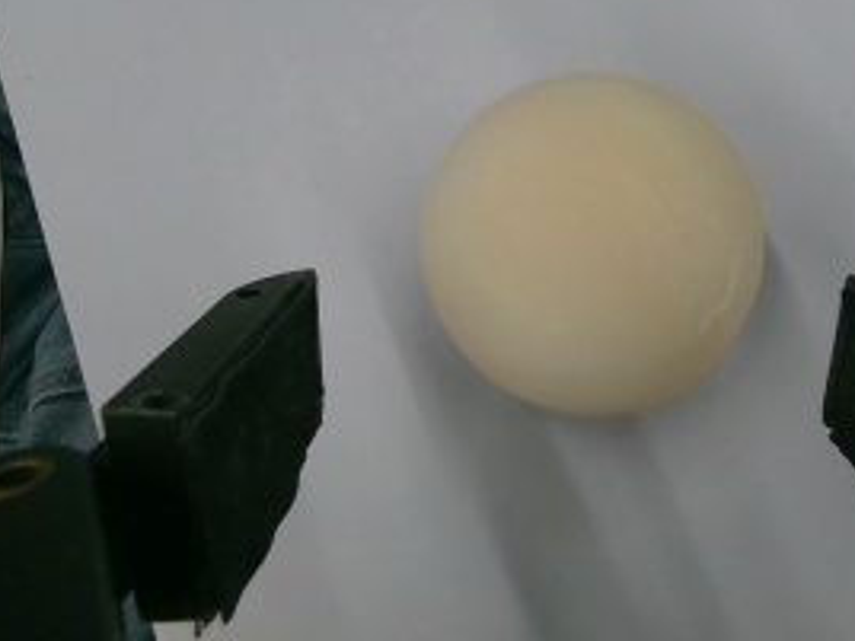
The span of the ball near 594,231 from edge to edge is 6.3 centimeters.
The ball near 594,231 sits 12.6 centimeters from the camera.
